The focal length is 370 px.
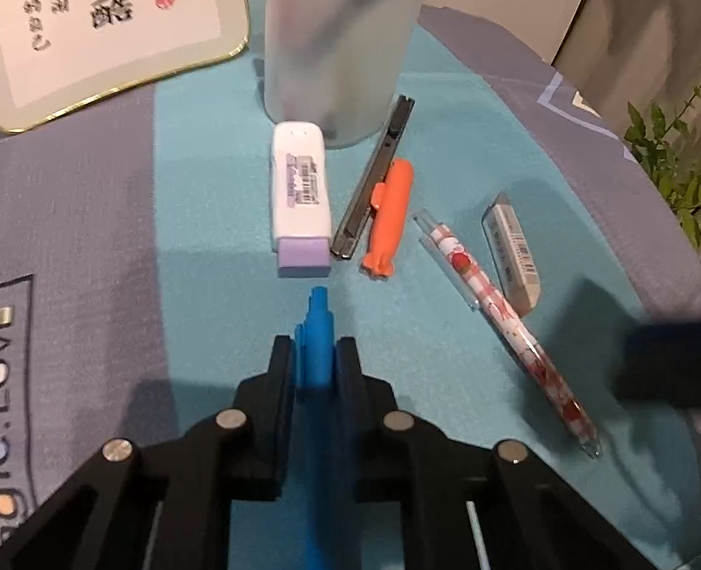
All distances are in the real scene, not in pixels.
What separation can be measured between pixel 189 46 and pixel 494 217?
0.22 metres

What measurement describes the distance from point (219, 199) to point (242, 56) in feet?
0.45

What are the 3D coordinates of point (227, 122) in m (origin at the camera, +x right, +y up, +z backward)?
(-0.068, 0.091, -0.186)

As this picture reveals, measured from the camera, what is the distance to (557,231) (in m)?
0.19

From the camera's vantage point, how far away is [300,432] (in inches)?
4.62

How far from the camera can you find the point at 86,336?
117 mm

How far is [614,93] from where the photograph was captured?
59.7 cm

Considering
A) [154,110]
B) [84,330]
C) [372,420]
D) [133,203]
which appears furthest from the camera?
[154,110]

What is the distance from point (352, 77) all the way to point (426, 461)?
156mm

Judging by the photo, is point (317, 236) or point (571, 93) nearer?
point (317, 236)

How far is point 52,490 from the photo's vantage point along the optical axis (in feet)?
0.28

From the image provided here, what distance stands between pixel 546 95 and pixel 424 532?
0.36 meters

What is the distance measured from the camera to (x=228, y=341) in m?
0.13

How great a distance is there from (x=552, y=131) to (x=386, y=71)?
6.87 inches

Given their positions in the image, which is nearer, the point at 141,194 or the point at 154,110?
the point at 141,194

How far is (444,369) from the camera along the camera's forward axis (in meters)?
0.14

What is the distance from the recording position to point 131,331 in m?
0.12

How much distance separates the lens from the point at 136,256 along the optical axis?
0.14 meters

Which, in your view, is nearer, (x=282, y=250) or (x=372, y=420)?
(x=372, y=420)

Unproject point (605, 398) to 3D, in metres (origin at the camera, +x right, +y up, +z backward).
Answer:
(0.126, -0.058, -0.145)

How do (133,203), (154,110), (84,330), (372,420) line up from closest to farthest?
(372,420), (84,330), (133,203), (154,110)

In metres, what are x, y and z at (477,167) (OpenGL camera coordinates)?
(0.077, 0.069, -0.205)

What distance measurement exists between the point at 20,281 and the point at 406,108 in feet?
0.75
